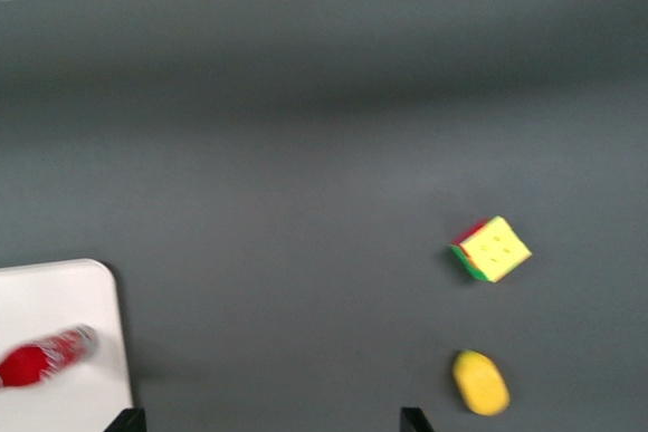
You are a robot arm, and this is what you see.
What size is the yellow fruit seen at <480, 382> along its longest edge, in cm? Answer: ~8.4 cm.
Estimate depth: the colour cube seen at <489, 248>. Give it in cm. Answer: ~50.4 cm.
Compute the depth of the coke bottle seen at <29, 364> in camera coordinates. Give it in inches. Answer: ~18.9 in.
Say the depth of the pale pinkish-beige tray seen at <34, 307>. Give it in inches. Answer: ~23.7 in.
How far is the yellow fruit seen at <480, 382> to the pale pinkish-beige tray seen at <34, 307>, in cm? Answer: ~60.6 cm.
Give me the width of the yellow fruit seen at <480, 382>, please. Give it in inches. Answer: ~2.1 in.
